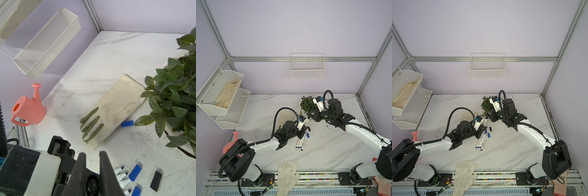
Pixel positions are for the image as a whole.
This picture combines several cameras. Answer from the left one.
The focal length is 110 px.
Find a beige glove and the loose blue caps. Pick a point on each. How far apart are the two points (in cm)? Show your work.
Beige glove: at (115, 108), depth ≈ 35.6 cm
Loose blue caps: at (135, 172), depth ≈ 25.3 cm
Difference in the image plane ≈ 12.8 cm
Depth difference = 35.6 - 25.3 = 10.3 cm
Total distance = √(difference in the image plane² + depth difference²) = √(12.8² + 10.3²) = 16.4 cm
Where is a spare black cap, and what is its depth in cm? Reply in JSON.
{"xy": [156, 180], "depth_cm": 22.9}
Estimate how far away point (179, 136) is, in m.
0.121
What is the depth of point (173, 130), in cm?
14.2
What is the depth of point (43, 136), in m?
0.492
